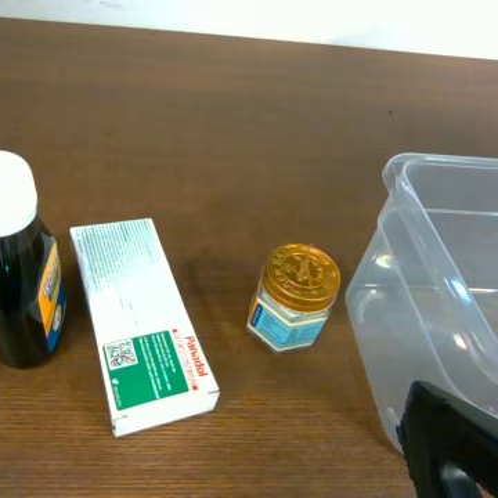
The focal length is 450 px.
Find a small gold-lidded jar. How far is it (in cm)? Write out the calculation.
Pixel: (300, 278)
Endpoints: (277, 351), (311, 247)
Size in pixels = sqrt((311 - 277)**2 + (351 - 247)**2) = 109 px
Actual size ~ 6.1 cm
Distance from the camera = focal length * actual size / size in pixels = 450 * 6.1 / 109 = 25.2 cm
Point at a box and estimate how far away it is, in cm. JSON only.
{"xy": [162, 388], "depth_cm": 20.7}
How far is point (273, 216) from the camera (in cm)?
33.7
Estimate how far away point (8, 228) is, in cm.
17.3
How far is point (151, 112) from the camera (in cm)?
42.1
